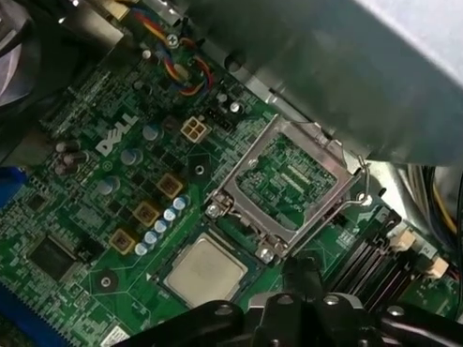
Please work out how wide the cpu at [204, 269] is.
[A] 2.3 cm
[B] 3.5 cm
B

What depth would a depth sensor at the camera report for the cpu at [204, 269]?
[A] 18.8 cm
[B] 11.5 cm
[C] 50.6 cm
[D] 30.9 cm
A

